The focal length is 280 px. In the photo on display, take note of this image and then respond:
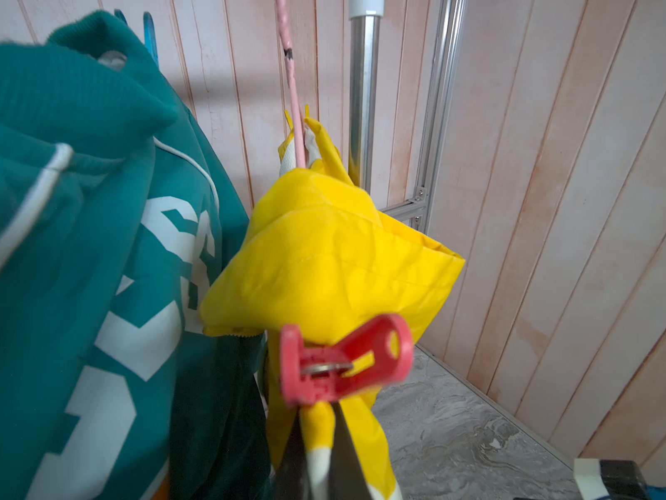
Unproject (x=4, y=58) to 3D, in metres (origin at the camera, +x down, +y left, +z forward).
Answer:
(-0.046, 0.083, 0.069)

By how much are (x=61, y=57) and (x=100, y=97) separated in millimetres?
11

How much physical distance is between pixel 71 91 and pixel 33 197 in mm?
30

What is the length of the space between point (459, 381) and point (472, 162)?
0.493 metres

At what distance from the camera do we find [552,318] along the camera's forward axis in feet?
1.870

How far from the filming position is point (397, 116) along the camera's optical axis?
592 mm

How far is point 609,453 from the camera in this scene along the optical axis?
55.1 cm

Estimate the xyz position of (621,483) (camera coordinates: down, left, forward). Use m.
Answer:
(0.189, -0.249, 0.247)

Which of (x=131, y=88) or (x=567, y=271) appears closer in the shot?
(x=131, y=88)

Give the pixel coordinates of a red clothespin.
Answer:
(345,363)

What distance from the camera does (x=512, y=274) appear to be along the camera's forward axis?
60.8 centimetres

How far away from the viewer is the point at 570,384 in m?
0.574

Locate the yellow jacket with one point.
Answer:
(332, 268)

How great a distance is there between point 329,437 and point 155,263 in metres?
0.090

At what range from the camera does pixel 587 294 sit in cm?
51.6

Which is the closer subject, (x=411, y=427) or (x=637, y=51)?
(x=637, y=51)

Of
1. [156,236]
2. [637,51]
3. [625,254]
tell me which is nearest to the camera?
[156,236]

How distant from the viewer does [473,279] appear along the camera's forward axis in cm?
67.9

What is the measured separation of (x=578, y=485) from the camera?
0.870 feet
